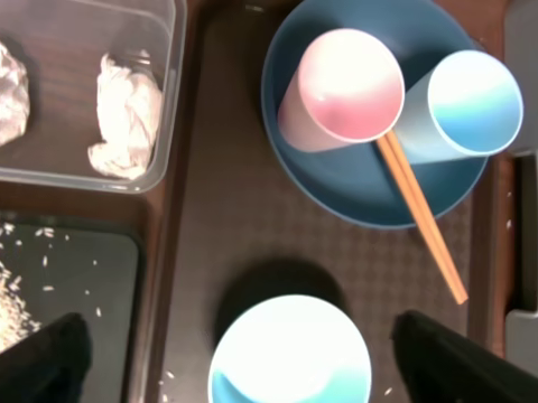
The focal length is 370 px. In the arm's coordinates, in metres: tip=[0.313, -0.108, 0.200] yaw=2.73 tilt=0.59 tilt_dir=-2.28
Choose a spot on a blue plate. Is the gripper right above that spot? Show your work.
Blue plate: at (342, 175)
Where the gripper would land: (187, 269)
Gap right in the picture ≈ 0.134 m
Gap up in the picture ≈ 0.083 m
Picture right, in the arm's axes = (cos(yaw), sin(yaw)) = (cos(2.73), sin(2.73)) = (-0.916, 0.400)
Picture up, in the arm's axes = (-sin(yaw), cos(yaw)) = (-0.400, -0.916)
Move = gap right · picture right + gap up · picture up = 0.134 · (-0.916, 0.400) + 0.083 · (-0.400, -0.916) = (-0.156, -0.022) m
New position = tip + move = (0.313, -0.108) + (-0.156, -0.022) = (0.157, -0.130) m
Length of the move = √((-0.156)² + (-0.022)²) = 0.158 m
Lined up (within 0.02 m)? 0.158 ≥ 0.02, so no
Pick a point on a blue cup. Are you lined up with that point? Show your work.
Blue cup: at (458, 122)
Where the gripper would land: (187, 269)
Gap right in the picture ≈ 0.216 m
Gap up in the picture ≈ 0.123 m
Picture right, in the arm's axes = (cos(yaw), sin(yaw)) = (cos(2.73), sin(2.73)) = (-0.916, 0.400)
Picture up, in the arm's axes = (-sin(yaw), cos(yaw)) = (-0.400, -0.916)
Move = gap right · picture right + gap up · picture up = 0.216 · (-0.916, 0.400) + 0.123 · (-0.400, -0.916) = (-0.247, -0.026) m
New position = tip + move = (0.313, -0.108) + (-0.247, -0.026) = (0.066, -0.134) m
Length of the move = √((-0.247)² + (-0.026)²) = 0.248 m
Lined up (within 0.02 m)? 0.248 ≥ 0.02, so no
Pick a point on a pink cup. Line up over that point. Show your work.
Pink cup: at (342, 104)
Where the gripper would land: (187, 269)
Gap right in the picture ≈ 0.118 m
Gap up in the picture ≈ 0.134 m
Picture right, in the arm's axes = (cos(yaw), sin(yaw)) = (cos(2.73), sin(2.73)) = (-0.916, 0.400)
Picture up, in the arm's axes = (-sin(yaw), cos(yaw)) = (-0.400, -0.916)
Move = gap right · picture right + gap up · picture up = 0.118 · (-0.916, 0.400) + 0.134 · (-0.400, -0.916) = (-0.162, -0.076) m
New position = tip + move = (0.313, -0.108) + (-0.162, -0.076) = (0.151, -0.184) m
Length of the move = √((-0.162)² + (-0.076)²) = 0.179 m
Lined up before moving (within 0.02 m)? 0.179 ≥ 0.02, so no
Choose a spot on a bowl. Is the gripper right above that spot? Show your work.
Bowl: at (293, 352)
Where the gripper would land: (187, 269)
Gap right in the picture ≈ 0.089 m
Gap up in the picture ≈ -0.068 m
Picture right, in the arm's axes = (cos(yaw), sin(yaw)) = (cos(2.73), sin(2.73)) = (-0.916, 0.400)
Picture up, in the arm's axes = (-sin(yaw), cos(yaw)) = (-0.400, -0.916)
Move = gap right · picture right + gap up · picture up = 0.089 · (-0.916, 0.400) + (-0.068) · (-0.400, -0.916) = (-0.054, 0.098) m
New position = tip + move = (0.313, -0.108) + (-0.054, 0.098) = (0.259, -0.010) m
Length of the move = √((-0.054)² + 0.098²) = 0.112 m
Lined up (within 0.02 m)? 0.112 ≥ 0.02, so no
